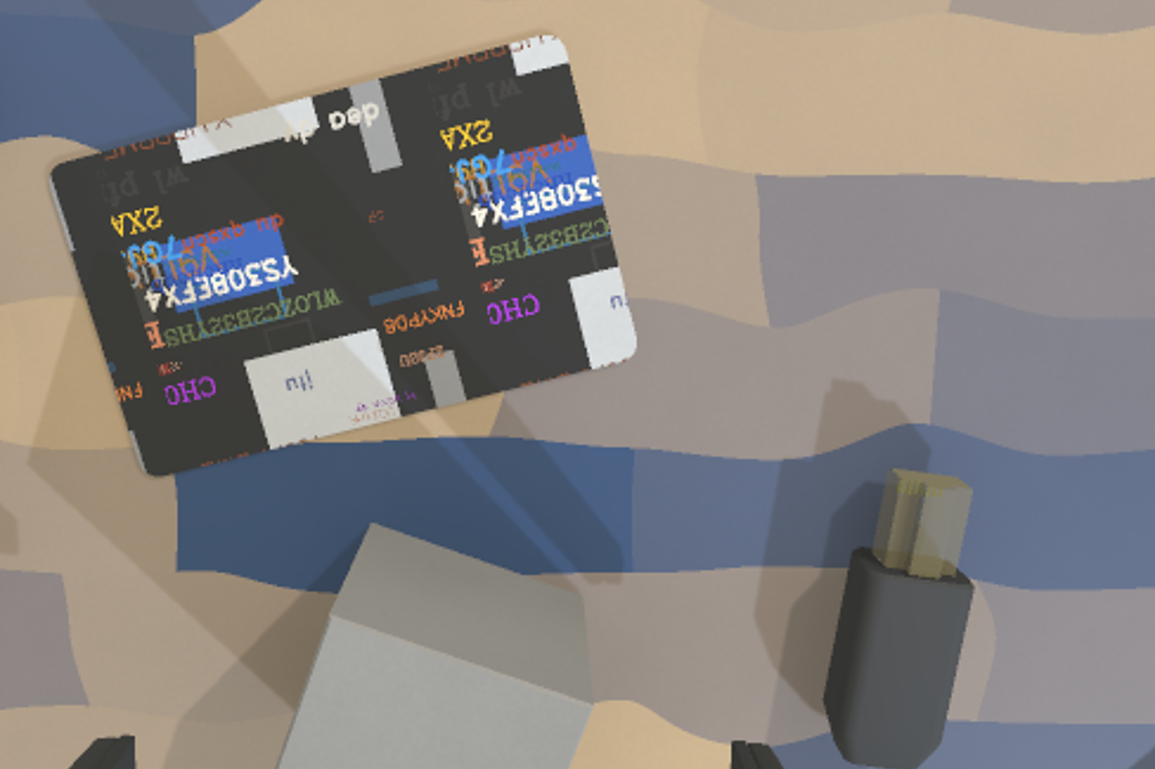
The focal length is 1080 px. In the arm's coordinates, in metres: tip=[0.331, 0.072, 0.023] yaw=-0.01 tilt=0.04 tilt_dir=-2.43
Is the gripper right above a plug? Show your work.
Plug: pixel (900, 625)
Where the gripper would land: (446, 690)
Error right in the image ≈ 0.073 m
Error up in the image ≈ 0.020 m
Image right, in the arm's axes = (cos(yaw), sin(yaw)) = (cos(-0.01), sin(-0.01)) = (1.000, -0.010)
Image up, in the arm's axes = (-sin(yaw), cos(yaw)) = (0.010, 1.000)
Move = error right × image right + error up × image up = 0.073 × (1.000, -0.010) + 0.020 × (0.010, 1.000) = (0.073, 0.019) m
New position = tip + move = (0.331, 0.072) + (0.073, 0.019) = (0.404, 0.091) m
Length of the move = √(0.073² + 0.019²) = 0.075 m
Lined up (within 0.02 m)? 0.075 ≥ 0.02, so no
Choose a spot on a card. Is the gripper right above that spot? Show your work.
Card: pixel (349, 256)
Where the gripper would land: (446, 690)
Error right in the image ≈ -0.017 m
Error up in the image ≈ 0.076 m
Image right, in the arm's axes = (cos(yaw), sin(yaw)) = (cos(-0.01), sin(-0.01)) = (1.000, -0.010)
Image up, in the arm's axes = (-sin(yaw), cos(yaw)) = (0.010, 1.000)
Move = error right × image right + error up × image up = -0.017 × (1.000, -0.010) + 0.076 × (0.010, 1.000) = (-0.016, 0.076) m
New position = tip + move = (0.331, 0.072) + (-0.016, 0.076) = (0.315, 0.148) m
Length of the move = √((-0.016)² + 0.076²) = 0.078 m
Lined up (within 0.02 m)? 0.078 ≥ 0.02, so no
